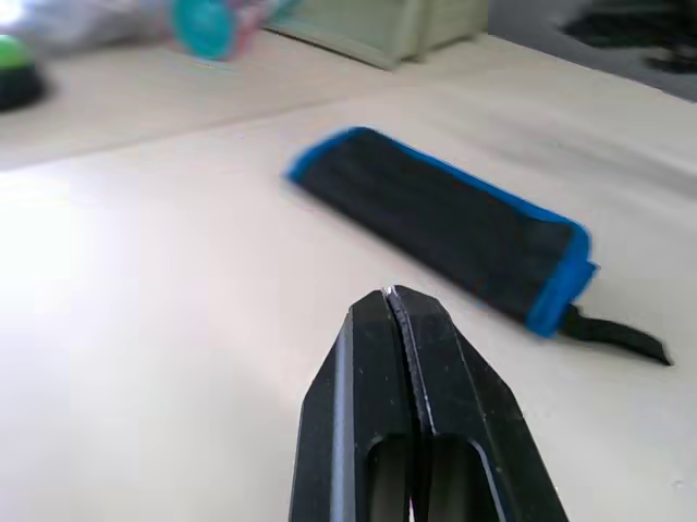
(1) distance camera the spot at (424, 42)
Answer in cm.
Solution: ~47.3 centimetres
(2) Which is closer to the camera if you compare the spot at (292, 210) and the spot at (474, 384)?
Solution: the spot at (474, 384)
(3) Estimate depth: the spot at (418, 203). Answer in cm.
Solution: ~25.7 centimetres
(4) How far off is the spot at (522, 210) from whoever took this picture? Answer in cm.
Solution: ~25.5 centimetres
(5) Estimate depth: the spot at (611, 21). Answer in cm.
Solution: ~26.7 centimetres
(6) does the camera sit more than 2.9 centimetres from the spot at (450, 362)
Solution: yes
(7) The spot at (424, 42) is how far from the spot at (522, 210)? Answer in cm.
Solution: ~30.4 centimetres
